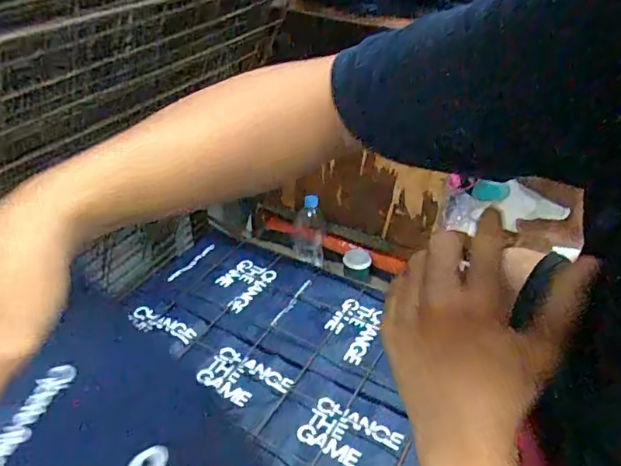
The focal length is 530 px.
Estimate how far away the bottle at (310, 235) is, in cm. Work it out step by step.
Edges: (309, 194), (308, 262)
Real span ~ 18.1 cm
Span in pixels = sqrt((309 - 308)**2 + (262 - 194)**2) = 68 px
Distance from the camera = focal length * real span / span in pixels = 530 * 18.1 / 68 = 141.1 cm
